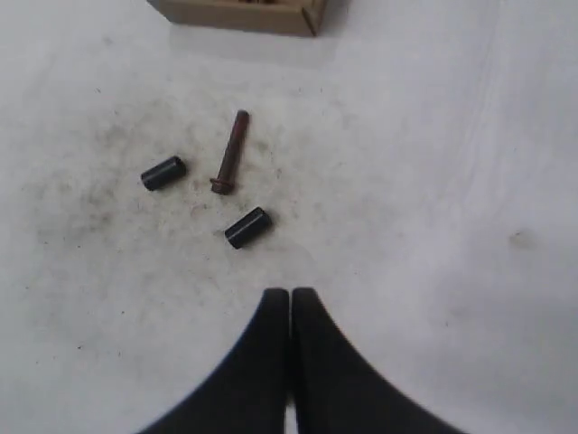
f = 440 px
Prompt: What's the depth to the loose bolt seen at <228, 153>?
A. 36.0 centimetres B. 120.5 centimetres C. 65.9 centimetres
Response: A

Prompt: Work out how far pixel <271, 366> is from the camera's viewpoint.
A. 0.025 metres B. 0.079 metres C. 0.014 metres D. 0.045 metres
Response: B

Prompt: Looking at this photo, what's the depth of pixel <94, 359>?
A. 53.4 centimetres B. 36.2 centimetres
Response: B

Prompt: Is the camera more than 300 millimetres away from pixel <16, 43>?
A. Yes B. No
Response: A

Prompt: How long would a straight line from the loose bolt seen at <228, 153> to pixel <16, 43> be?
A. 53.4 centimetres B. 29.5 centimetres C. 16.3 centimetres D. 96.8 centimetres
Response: B

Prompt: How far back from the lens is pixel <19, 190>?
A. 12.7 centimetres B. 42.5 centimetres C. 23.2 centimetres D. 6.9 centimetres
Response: B

